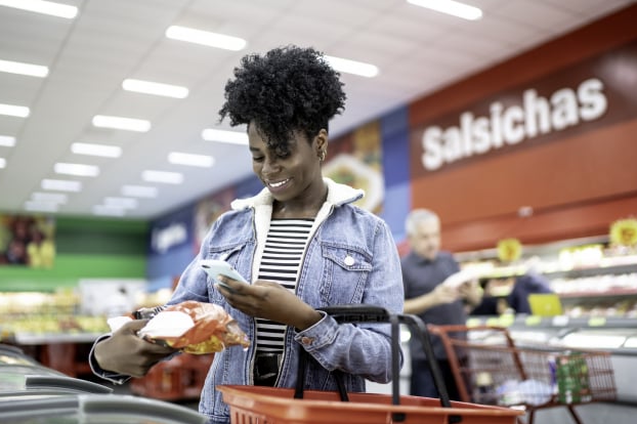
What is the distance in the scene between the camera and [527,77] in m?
7.70

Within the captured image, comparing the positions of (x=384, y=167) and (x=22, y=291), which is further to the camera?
(x=22, y=291)

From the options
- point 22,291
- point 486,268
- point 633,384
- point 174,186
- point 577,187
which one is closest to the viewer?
point 633,384

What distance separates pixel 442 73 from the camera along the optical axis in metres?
8.48

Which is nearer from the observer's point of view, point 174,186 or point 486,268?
point 486,268

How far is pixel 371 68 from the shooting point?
8275 mm

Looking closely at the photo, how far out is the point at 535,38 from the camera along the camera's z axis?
7.43 metres

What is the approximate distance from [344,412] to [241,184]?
13.7 m

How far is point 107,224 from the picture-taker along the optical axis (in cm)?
1967

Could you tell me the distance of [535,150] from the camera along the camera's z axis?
7.53 meters

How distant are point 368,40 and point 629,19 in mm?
2685

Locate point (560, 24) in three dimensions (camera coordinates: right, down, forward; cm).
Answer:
(259, -201, 706)

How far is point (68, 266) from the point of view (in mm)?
18954

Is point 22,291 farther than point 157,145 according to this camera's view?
Yes

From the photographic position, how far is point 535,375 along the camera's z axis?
11.2ft

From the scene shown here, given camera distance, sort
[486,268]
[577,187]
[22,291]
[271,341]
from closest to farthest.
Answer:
[271,341] → [577,187] → [486,268] → [22,291]

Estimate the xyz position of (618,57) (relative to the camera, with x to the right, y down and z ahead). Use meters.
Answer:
(3.04, -1.56, 6.70)

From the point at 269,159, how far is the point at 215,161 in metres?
11.6

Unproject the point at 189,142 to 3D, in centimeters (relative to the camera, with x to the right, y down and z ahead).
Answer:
(-224, -120, 1150)

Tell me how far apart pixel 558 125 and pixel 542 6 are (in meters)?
1.33

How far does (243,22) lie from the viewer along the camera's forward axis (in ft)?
22.8

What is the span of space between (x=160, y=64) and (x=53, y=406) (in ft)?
24.1

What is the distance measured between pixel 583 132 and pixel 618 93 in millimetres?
525
